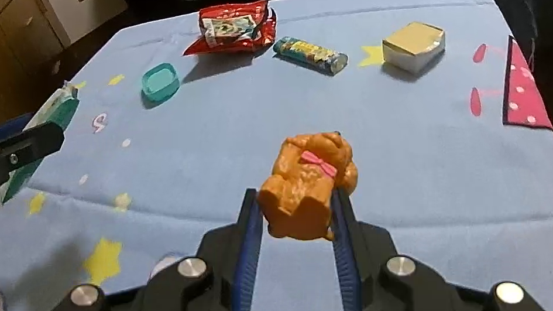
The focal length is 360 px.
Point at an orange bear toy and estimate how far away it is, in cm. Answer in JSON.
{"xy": [306, 187], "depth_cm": 11.5}
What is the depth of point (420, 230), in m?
0.187
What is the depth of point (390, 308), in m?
0.068
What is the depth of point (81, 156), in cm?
31.7
